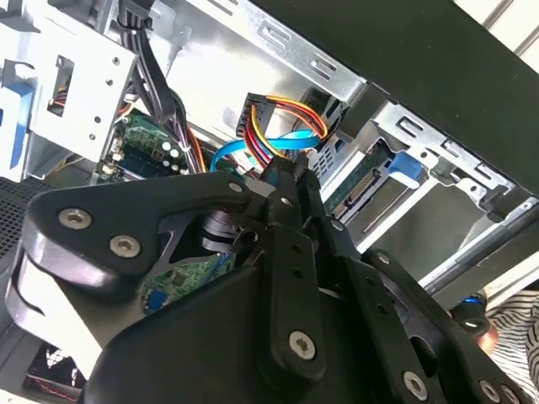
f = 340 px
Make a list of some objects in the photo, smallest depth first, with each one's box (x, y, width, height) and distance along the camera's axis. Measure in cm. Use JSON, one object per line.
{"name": "metal drive bracket", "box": [188, 0, 178, 104], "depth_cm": 12.1}
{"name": "metal drive bracket", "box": [19, 7, 117, 155], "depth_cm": 14.1}
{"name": "metal drive bracket", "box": [373, 102, 142, 99], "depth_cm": 14.8}
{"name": "blue plastic latch", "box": [387, 152, 35, 37], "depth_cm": 16.6}
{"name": "green circuit board", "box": [323, 145, 65, 70], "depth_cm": 17.7}
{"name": "black cable bundle", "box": [118, 0, 87, 173], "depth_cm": 19.6}
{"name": "blue flat cable", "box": [210, 130, 109, 42], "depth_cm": 21.7}
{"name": "green circuit board", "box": [122, 114, 49, 41], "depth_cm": 31.7}
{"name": "green circuit board", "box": [141, 254, 93, 60], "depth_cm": 44.5}

